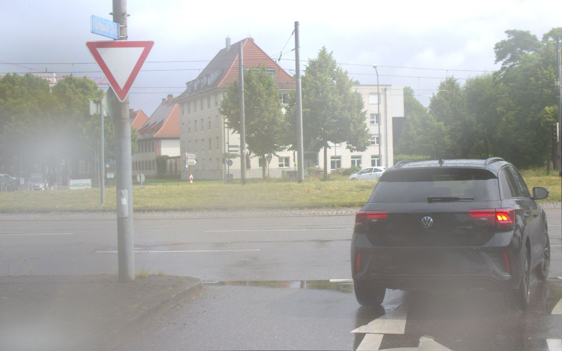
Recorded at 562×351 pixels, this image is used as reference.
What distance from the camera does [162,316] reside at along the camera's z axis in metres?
9.88

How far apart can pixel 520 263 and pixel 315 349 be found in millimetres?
2151

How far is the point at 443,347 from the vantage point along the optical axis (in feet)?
28.8

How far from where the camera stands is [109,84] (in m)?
12.4

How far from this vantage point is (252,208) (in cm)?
2787

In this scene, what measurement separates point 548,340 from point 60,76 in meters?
6.35

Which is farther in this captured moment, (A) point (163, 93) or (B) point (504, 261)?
(A) point (163, 93)

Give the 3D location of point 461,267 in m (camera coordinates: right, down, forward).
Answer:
(1.70, 0.88, 9.33)

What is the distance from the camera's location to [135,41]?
40.3ft

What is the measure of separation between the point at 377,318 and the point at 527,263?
4.94ft

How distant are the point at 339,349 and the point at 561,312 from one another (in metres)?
2.51

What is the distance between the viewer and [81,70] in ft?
40.5

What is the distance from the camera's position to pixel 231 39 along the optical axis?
12089 mm

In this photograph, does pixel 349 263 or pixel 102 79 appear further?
pixel 102 79

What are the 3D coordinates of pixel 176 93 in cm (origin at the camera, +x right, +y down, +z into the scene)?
(-124, -95, 1211)

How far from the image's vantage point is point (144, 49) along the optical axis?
12.1 meters

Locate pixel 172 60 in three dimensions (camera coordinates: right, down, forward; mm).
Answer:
(-1285, -1331, 12109)

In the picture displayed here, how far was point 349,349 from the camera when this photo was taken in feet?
31.9

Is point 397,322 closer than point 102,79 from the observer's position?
Yes

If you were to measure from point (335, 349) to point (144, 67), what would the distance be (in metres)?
4.35

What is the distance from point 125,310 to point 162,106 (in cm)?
313
